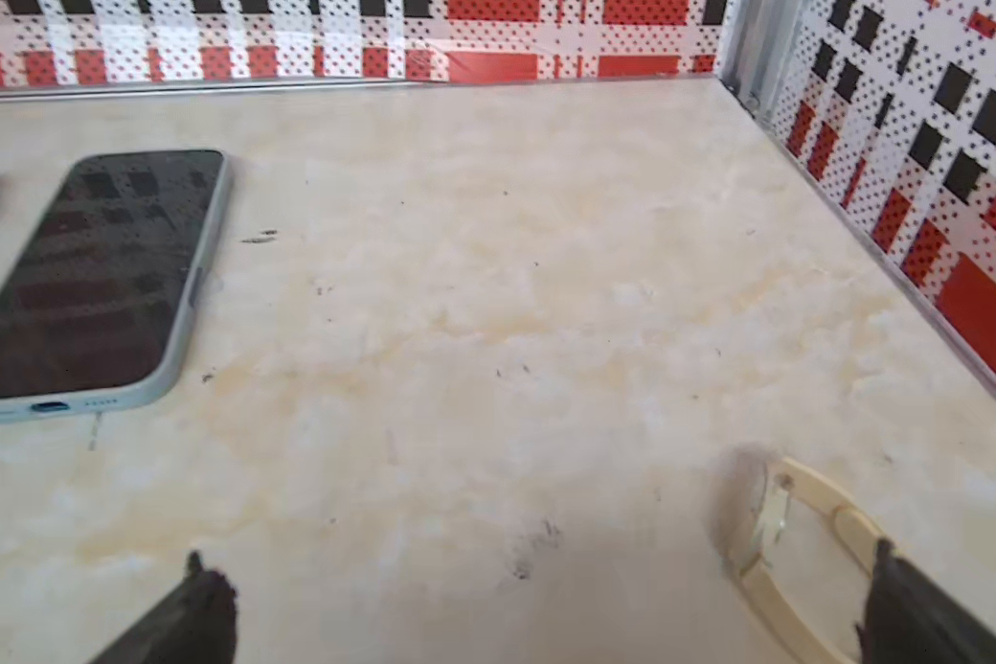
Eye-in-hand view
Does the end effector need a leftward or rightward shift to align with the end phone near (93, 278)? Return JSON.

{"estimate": "left"}

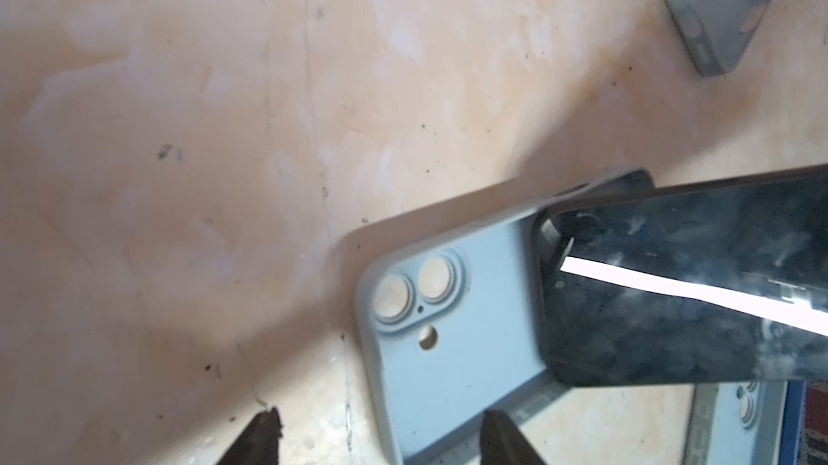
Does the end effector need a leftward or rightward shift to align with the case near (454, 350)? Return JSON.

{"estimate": "right"}

